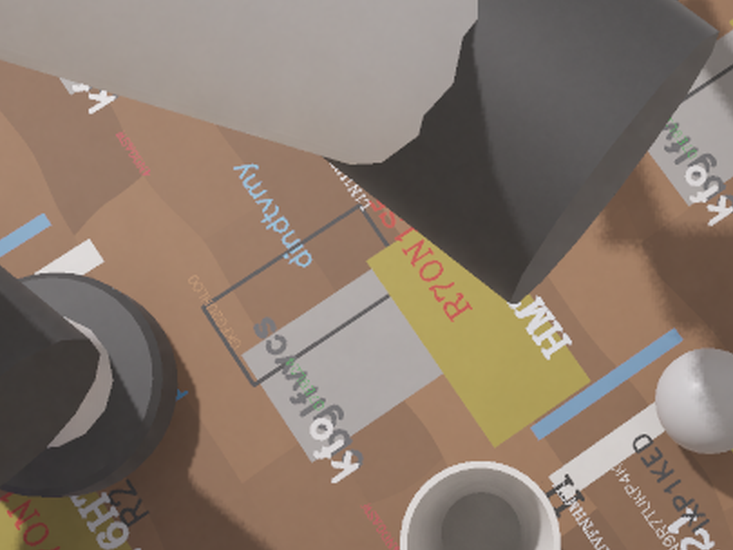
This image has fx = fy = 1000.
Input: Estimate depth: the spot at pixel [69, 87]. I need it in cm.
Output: 62.6
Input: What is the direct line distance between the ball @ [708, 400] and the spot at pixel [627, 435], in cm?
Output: 6.7
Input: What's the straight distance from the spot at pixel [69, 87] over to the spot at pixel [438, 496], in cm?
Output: 33.5
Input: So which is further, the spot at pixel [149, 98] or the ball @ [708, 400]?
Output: ball @ [708, 400]
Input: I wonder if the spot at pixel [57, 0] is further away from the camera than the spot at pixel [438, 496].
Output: no
